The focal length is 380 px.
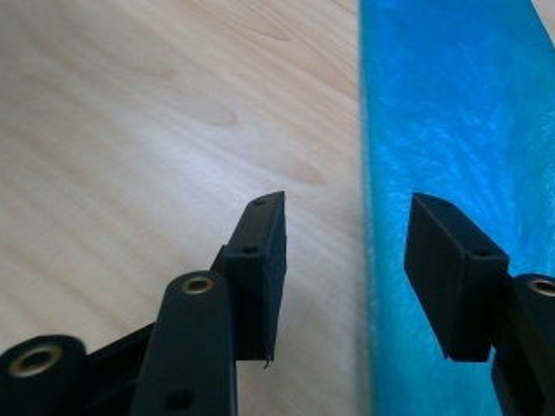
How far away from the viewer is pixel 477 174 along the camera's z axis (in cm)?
17.4

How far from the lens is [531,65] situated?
20.5cm

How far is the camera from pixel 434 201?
93 millimetres

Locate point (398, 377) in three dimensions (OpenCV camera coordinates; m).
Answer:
(0.043, 0.060, 0.131)

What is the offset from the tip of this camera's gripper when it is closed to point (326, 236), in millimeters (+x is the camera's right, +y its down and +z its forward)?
(2, 6, 46)

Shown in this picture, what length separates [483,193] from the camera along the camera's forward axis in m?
0.170

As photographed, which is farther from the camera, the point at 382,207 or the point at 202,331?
the point at 382,207

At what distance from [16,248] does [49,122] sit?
0.194 ft

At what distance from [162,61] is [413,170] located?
136 millimetres

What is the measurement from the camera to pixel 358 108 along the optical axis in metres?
0.191

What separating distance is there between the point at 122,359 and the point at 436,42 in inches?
8.82

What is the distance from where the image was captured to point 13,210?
0.505 ft

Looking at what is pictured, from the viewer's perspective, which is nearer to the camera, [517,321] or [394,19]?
[517,321]

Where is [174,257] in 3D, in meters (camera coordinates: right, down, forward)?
(-0.039, 0.019, 0.150)

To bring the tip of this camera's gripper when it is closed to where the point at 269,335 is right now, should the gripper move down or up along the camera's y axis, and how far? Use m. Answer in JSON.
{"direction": "down", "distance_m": 0.020}

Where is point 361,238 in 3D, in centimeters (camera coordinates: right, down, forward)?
(3.6, 1.3, 15.8)

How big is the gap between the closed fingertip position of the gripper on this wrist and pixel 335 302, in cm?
4.6

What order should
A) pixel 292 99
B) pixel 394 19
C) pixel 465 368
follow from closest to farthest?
1. pixel 465 368
2. pixel 292 99
3. pixel 394 19

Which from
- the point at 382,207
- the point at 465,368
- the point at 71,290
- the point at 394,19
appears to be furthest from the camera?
the point at 394,19

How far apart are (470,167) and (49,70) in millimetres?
207

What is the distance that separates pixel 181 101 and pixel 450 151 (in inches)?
5.22

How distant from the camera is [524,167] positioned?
17.6 cm

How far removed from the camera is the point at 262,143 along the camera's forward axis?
0.579 feet

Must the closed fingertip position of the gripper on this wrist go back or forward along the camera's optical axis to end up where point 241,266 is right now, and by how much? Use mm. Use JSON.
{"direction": "back", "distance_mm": 37}

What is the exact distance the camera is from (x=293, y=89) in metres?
0.193

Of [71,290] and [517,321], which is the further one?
[71,290]

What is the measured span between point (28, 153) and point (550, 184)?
0.771ft
